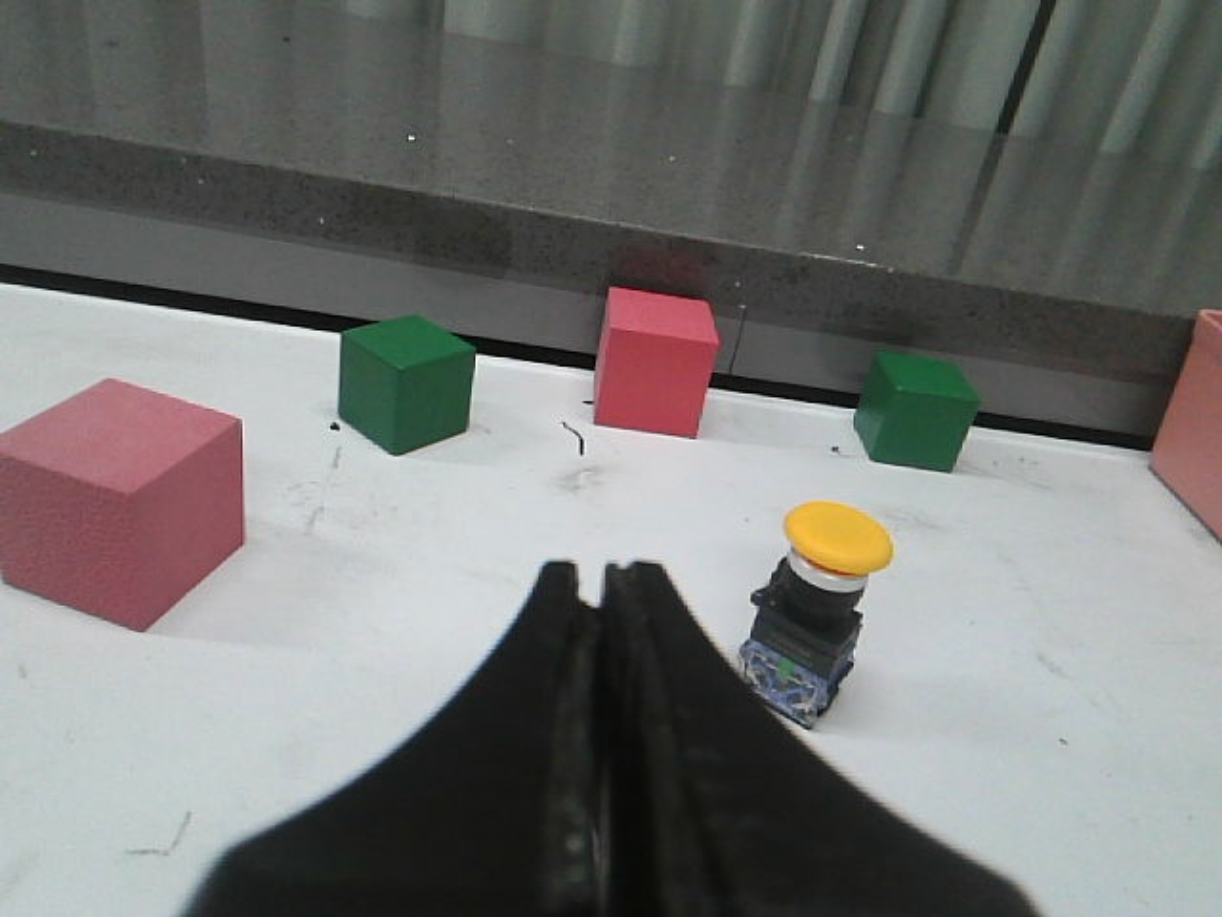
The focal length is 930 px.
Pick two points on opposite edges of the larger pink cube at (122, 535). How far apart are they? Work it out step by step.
Actual size: about 8.9 cm
Opposite edges: (122, 383), (122, 623)
Apparent size = 623 - 383 = 240 px
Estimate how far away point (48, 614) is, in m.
0.329
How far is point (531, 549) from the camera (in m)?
0.410
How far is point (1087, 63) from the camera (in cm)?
111.8
